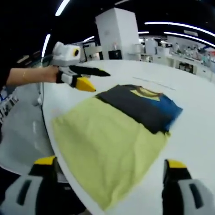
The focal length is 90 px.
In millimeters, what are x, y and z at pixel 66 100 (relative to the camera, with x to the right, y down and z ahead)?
(-223, -41, 480)

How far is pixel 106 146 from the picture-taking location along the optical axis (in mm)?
226

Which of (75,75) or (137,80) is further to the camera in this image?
(137,80)

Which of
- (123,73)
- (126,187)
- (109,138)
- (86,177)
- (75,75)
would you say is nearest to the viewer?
(126,187)

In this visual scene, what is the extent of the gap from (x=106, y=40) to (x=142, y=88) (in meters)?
2.658

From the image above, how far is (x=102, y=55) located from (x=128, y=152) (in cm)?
317.6

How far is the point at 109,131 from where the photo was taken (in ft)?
0.863

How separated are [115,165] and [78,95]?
1.366 ft

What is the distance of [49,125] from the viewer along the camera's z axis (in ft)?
1.096

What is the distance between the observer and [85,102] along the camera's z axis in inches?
16.45

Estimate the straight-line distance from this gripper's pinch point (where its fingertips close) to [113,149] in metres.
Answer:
0.099

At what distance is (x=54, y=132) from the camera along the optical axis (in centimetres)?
29.3

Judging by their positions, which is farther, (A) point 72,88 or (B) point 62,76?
(A) point 72,88

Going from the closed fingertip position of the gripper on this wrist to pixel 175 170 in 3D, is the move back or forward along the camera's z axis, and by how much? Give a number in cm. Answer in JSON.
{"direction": "back", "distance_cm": 6.5}

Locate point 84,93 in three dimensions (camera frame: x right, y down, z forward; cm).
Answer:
(-12.4, -7.8, 50.4)

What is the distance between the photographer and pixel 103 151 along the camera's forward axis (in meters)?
0.214

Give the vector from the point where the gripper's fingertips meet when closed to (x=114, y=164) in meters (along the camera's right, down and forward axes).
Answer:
(0.002, 0.061, 0.059)

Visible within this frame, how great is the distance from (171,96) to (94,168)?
0.417 m

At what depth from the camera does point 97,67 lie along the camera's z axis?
3.519ft

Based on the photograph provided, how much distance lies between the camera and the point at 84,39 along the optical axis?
182.43 inches

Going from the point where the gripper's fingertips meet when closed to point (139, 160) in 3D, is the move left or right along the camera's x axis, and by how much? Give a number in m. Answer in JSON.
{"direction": "right", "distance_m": 0.057}

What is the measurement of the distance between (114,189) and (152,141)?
0.148 m

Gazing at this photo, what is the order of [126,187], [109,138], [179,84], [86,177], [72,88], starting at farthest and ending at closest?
[72,88], [179,84], [109,138], [86,177], [126,187]

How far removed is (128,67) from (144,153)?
833mm

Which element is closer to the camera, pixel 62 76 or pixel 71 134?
pixel 62 76

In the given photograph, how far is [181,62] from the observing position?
277.4cm

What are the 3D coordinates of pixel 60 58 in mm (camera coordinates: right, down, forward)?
(-132, -141, 217)
